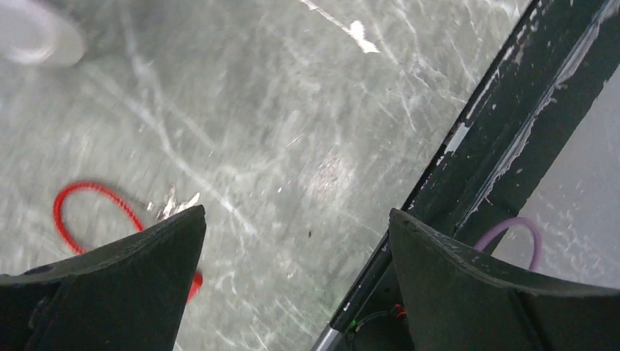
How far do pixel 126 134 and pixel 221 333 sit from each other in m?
0.211

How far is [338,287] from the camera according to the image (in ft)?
1.078

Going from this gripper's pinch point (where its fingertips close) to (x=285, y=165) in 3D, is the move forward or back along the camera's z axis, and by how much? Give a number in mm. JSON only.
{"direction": "forward", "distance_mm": 137}

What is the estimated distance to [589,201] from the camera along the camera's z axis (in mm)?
357

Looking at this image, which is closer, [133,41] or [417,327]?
[417,327]

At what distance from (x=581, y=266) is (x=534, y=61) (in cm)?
26.0

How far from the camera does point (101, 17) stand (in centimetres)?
23.4

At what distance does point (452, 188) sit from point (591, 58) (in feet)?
0.613

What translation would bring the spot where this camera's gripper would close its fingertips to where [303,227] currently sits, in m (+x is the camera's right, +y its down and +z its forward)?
(0.000, 0.030, 0.155)

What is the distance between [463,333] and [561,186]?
1.184 feet

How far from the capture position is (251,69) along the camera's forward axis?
261 mm

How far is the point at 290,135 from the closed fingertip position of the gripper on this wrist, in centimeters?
14.3

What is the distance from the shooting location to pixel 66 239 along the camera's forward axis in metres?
0.264

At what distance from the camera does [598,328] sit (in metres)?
0.046

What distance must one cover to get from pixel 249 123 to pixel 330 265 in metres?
0.162

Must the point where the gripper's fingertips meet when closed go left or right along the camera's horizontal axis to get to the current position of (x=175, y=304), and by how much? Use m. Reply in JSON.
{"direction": "left", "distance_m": 0.044}

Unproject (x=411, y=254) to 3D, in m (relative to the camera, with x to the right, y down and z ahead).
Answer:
(0.038, 0.028, 0.115)

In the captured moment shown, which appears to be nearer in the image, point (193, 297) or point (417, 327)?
point (417, 327)

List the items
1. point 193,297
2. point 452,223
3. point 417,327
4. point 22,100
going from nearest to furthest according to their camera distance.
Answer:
point 417,327, point 22,100, point 193,297, point 452,223

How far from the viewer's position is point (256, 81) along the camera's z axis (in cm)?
26.4

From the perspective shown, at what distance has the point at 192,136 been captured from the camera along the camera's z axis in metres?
0.266

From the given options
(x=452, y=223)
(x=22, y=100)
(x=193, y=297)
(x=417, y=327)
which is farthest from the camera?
(x=452, y=223)

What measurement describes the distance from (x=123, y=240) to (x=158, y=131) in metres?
0.183

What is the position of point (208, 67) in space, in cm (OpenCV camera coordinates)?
(-8.1, -8.9, 25.5)

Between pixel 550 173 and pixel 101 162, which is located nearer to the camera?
pixel 101 162

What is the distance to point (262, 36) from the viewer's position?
0.842 ft

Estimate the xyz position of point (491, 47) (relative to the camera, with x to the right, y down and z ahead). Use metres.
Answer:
(0.172, -0.122, 0.295)
